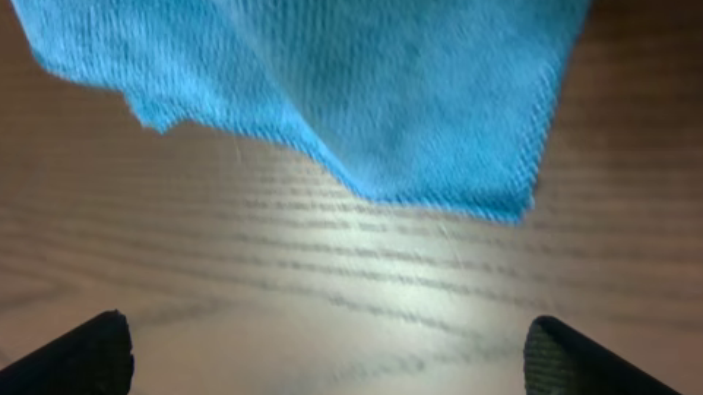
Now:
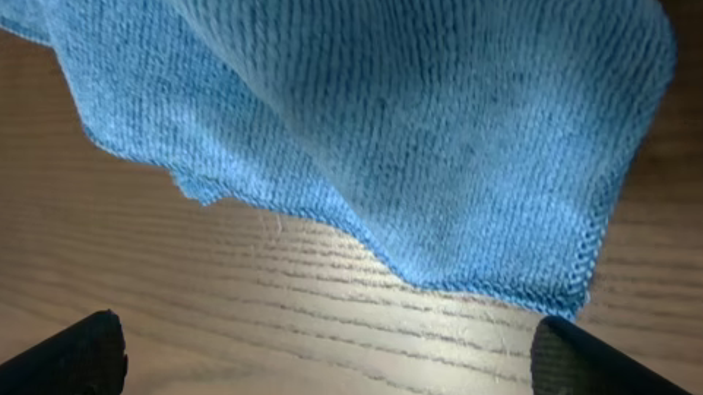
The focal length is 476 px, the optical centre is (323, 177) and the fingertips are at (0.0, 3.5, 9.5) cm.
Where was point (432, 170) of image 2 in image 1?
[378, 70]
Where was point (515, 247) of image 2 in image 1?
[464, 158]
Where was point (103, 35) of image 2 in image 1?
out of view
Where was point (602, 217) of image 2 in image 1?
[544, 121]
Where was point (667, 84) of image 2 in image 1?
out of view
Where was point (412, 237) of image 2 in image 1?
[363, 143]
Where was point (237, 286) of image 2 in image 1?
[199, 220]
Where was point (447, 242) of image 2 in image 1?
[399, 153]
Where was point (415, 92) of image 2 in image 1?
out of view
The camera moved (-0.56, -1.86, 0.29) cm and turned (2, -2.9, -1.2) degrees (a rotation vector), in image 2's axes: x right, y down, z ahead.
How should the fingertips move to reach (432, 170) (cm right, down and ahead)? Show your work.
In image 1: (378, 70)
Lens distortion: small
With the camera's turn undone = (378, 70) rotated by (-2, 2.9, 1.2) degrees = (404, 88)
Disparity in y = 88 - 170 = -82 px
Pixels from centre = 88 - 177 = -89 px
Depth = (focal length * move down - pixels from centre * move ahead) / disparity = (476 * (-1.86) - (-89) * 0.29) / (-82) = (-885.36 - (-25.81)) / (-82) = -859.55 / (-82) = 10.5 cm
Right of the camera = (x - centre x) * depth / focal length = (432 - 323) * 10.5 / 476 = 2.4 cm
Down from the camera = (y - centre y) * depth / focal length = (170 - 177) * 10.5 / 476 = -0.2 cm
Offset = (right, down, depth) - fingertips = (2.4, -0.2, 10.5) - (0.0, 3.5, 9.5) = (2.4, -3.7, 1.0) cm
Between the fingers? no
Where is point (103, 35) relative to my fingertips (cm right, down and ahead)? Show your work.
In image 1: out of view, so can't triangulate
Depth by eye ≈ 11.2 cm
Right of the camera = (x - centre x) * depth / focal length = (103 - 323) * 11.2 / 476 = -5.2 cm
Down from the camera = (y - centre y) * depth / focal length = (35 - 177) * 11.2 / 476 = -3.3 cm
Offset = (right, down, depth) - fingertips = (-5.2, -3.3, 11.2) - (0.0, 3.5, 9.5) = (-5.2, -6.8, 1.7) cm
Between the fingers? no
